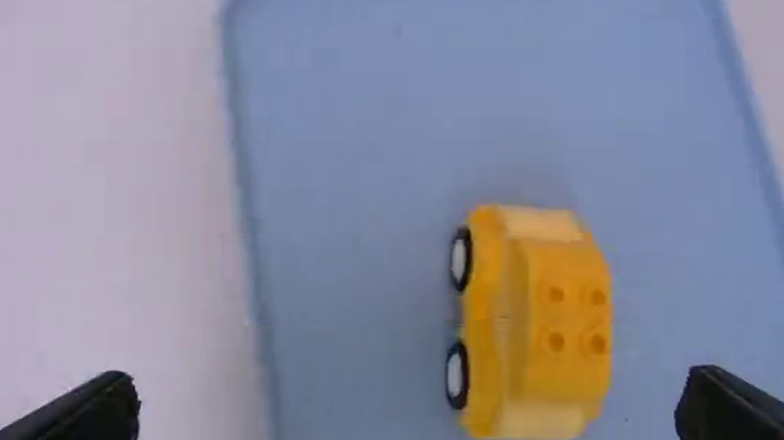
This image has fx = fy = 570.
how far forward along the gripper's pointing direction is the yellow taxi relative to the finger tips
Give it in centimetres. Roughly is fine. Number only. 9
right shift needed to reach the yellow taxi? Yes
